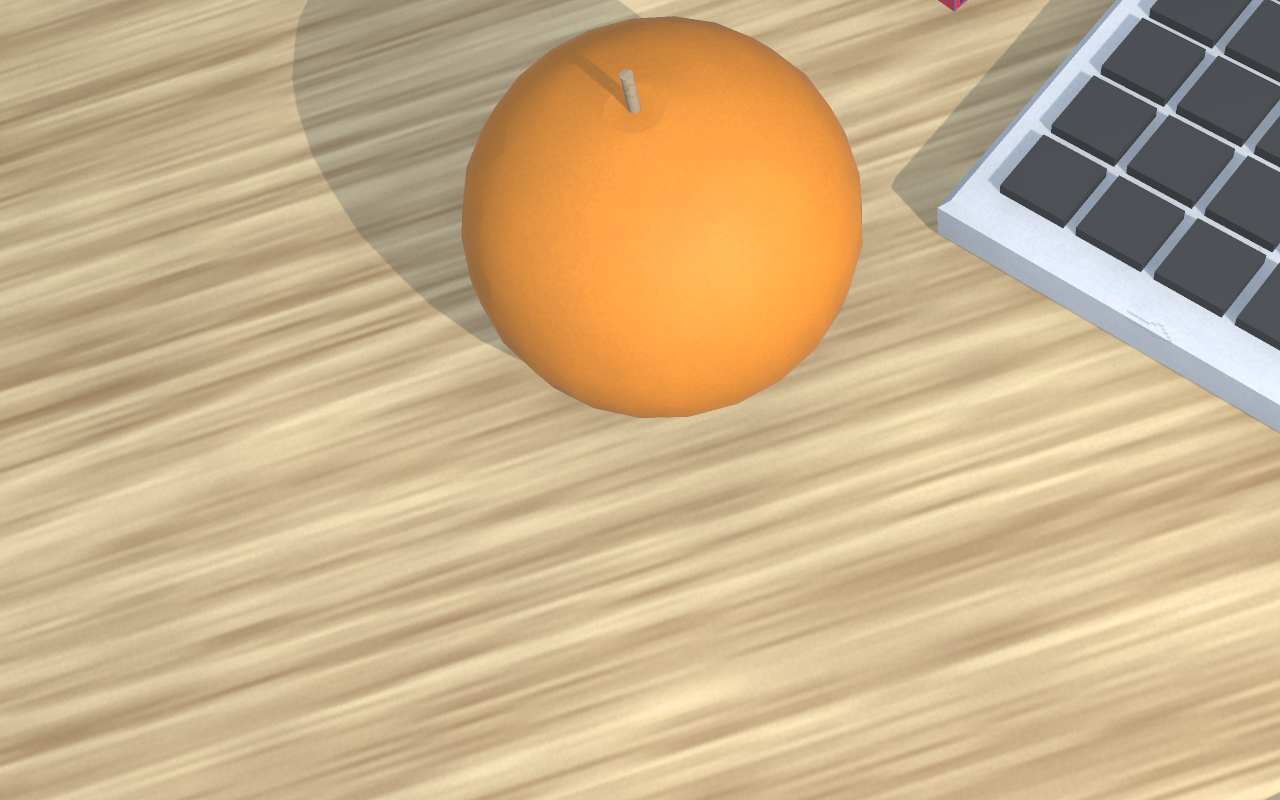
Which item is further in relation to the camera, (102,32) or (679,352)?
(102,32)

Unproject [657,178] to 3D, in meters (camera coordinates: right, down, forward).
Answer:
(0.003, -0.041, 0.348)

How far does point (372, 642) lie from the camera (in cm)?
39.3

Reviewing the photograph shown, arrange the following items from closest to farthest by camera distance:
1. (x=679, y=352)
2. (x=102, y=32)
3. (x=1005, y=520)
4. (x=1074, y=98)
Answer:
(x=679, y=352) → (x=1005, y=520) → (x=1074, y=98) → (x=102, y=32)

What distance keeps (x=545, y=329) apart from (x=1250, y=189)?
0.152 meters

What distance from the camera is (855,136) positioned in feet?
1.426

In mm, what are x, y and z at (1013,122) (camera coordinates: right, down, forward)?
(82, -61, 415)

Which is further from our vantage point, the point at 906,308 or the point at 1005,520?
the point at 906,308

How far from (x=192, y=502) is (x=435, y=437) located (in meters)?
0.055

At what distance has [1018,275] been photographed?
40.7 cm

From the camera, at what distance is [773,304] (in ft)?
1.169

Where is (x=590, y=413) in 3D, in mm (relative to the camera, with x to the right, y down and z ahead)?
(-11, 3, 411)

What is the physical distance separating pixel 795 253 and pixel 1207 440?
99mm

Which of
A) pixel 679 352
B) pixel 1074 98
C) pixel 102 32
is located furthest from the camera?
pixel 102 32

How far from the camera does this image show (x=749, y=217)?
349 mm

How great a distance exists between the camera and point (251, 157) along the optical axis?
458 millimetres

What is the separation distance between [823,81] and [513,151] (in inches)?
4.34

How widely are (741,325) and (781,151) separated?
0.110 feet

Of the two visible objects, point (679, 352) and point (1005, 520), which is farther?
point (1005, 520)

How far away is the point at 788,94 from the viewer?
0.362 metres

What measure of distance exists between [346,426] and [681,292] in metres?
0.103

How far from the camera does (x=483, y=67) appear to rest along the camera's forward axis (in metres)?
0.460

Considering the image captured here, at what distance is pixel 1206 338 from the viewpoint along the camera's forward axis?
1.253 feet
